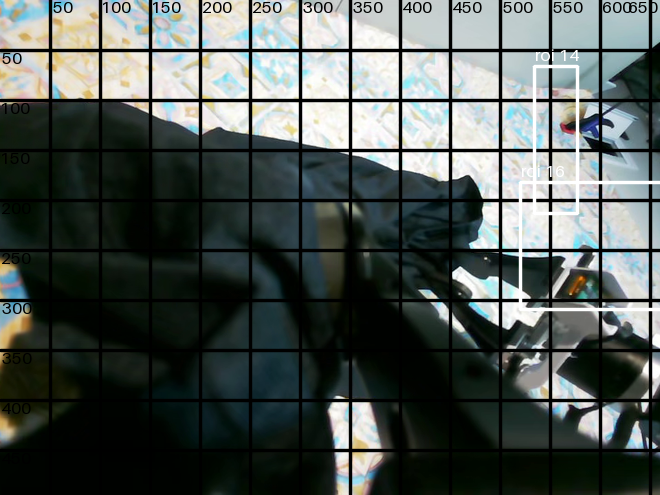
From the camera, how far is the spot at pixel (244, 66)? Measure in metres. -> 0.405
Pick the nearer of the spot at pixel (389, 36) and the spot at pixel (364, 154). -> spot at pixel (364, 154)
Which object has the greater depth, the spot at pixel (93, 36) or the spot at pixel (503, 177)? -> spot at pixel (503, 177)
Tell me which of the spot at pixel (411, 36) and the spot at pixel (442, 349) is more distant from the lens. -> spot at pixel (411, 36)
